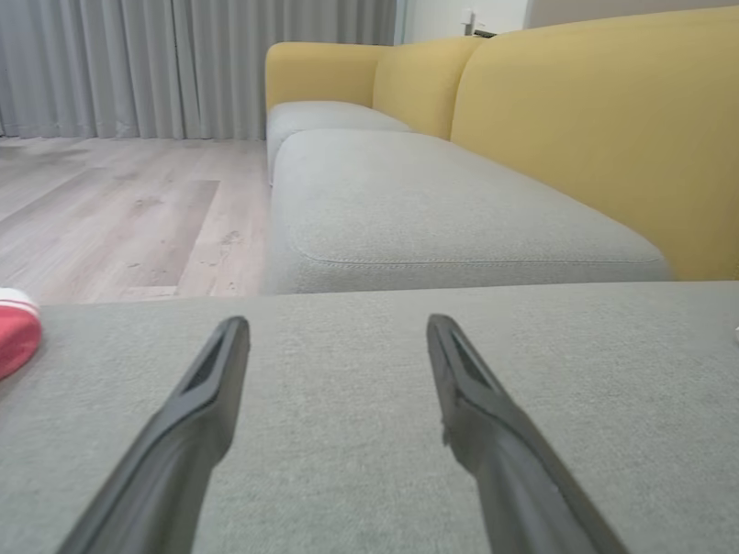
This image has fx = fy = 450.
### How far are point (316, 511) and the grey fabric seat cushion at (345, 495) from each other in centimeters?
Around 1.4 cm

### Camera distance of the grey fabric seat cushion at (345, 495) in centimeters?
Around 18.3 cm

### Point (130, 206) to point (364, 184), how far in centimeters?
Around 136.4 cm

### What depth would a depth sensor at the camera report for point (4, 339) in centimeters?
Around 23.5 cm

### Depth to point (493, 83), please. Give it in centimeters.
Around 132.0 cm

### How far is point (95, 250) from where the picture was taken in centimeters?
Around 133.9 cm

